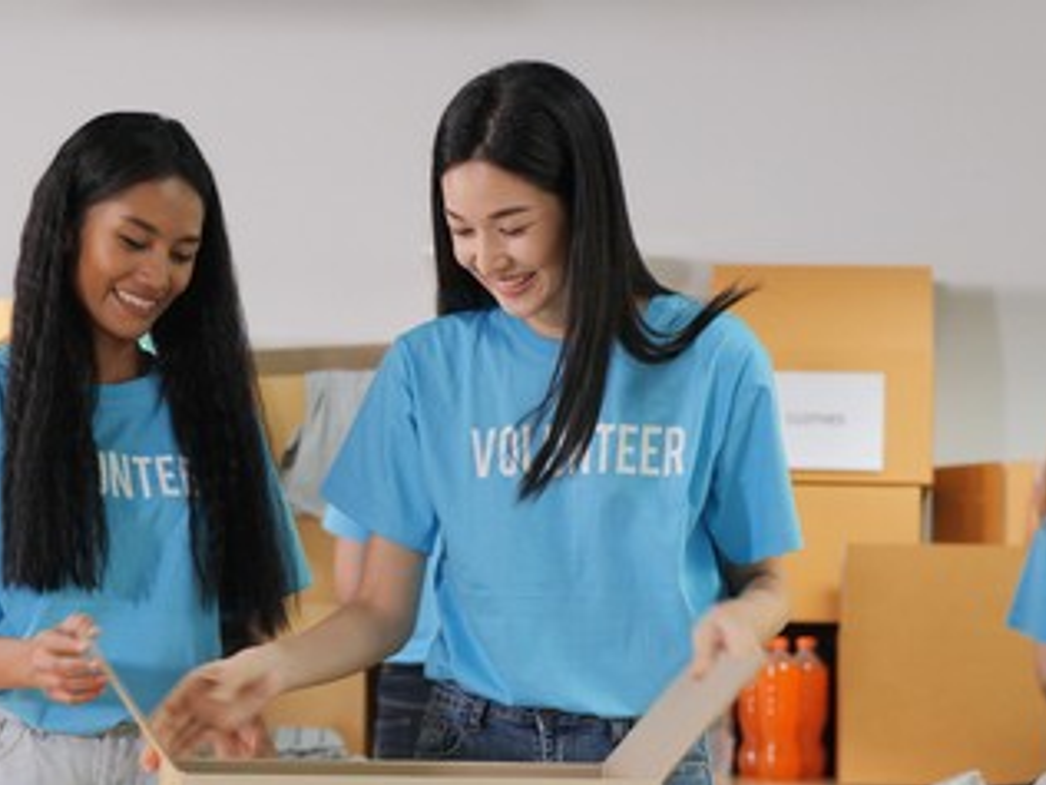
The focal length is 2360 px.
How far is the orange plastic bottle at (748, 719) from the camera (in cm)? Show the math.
Edges: (749, 674), (750, 780)
Actual span ≈ 20.6 cm
Span in pixels = √((750 − 749)² + (780 − 674)²) = 106 px
Distance = focal length × actual span ÷ span in pixels = 2360 × 20.6 ÷ 106 = 458.6 cm
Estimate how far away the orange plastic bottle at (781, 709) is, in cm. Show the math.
Edges: (780, 636), (778, 782)
Actual span ≈ 28.0 cm
Span in pixels = √((780 − 778)² + (782 − 636)²) = 146 px
Distance = focal length × actual span ÷ span in pixels = 2360 × 28.0 ÷ 146 = 452.6 cm
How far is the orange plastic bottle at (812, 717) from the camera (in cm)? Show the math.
Edges: (810, 635), (818, 780)
Actual span ≈ 27.9 cm
Span in pixels = √((818 − 810)² + (780 − 635)²) = 145 px
Distance = focal length × actual span ÷ span in pixels = 2360 × 27.9 ÷ 145 = 454.1 cm
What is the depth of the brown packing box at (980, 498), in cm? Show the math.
Edges: (931, 503), (1038, 503)
Actual span ≈ 21.1 cm
Span in pixels = 1038 − 931 = 107 px
Distance = focal length × actual span ÷ span in pixels = 2360 × 21.1 ÷ 107 = 465.4 cm
